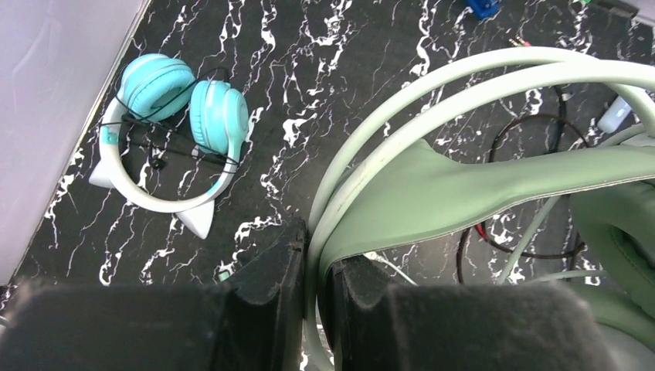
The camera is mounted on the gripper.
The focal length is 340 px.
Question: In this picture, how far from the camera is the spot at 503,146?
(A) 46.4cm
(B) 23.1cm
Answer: A

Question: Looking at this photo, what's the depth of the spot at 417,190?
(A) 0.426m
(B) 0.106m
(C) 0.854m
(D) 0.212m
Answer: B

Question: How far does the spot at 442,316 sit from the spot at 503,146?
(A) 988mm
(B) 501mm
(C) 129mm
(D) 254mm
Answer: B

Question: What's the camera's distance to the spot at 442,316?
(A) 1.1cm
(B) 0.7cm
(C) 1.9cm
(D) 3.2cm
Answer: D

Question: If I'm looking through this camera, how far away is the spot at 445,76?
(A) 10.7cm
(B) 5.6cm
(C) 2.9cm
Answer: A

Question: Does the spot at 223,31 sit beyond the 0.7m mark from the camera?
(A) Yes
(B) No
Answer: B

